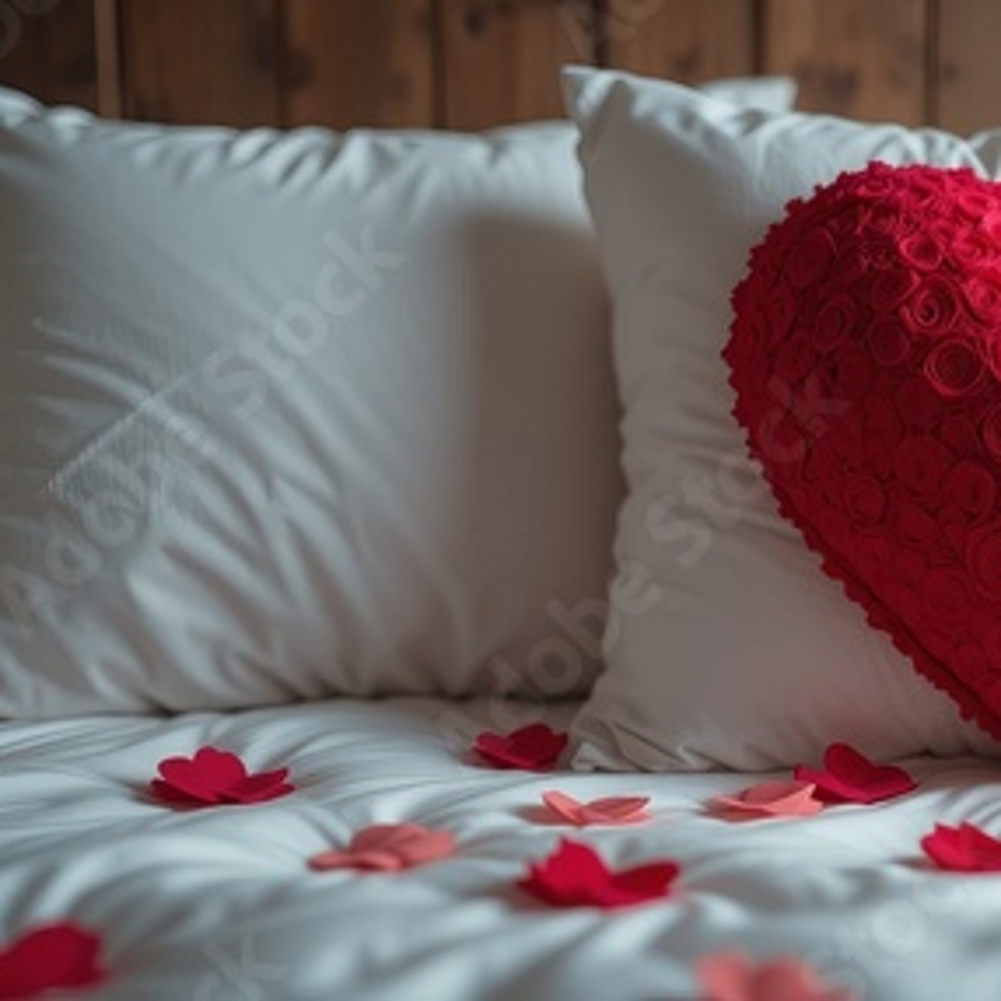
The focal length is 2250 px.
Operator: Checking: how far is the scattered petal on bed located at (596,880) from my camera right now (m)? Number only.
Robot: 1.11
Operator: Give me the depth of the white pillow located at (250,414). (in m) Number only.
Robot: 1.41
Operator: How far is the white pillow located at (250,414) located from the scattered petal on bed located at (596,880) (m)? Number only.
Robot: 0.45
Operator: I'd like the distance from the camera to point (446,285). (in m) Number only.
Robot: 1.45
Operator: Work out how far point (540,190) is from point (708,579). (in m) Number only.
Robot: 0.32
Operator: distance from camera to point (708,579) (m)? Number only.
Robot: 1.32
Operator: Give an estimate of the distance between point (446,285) and point (698,393). (in m) Number only.
Robot: 0.20
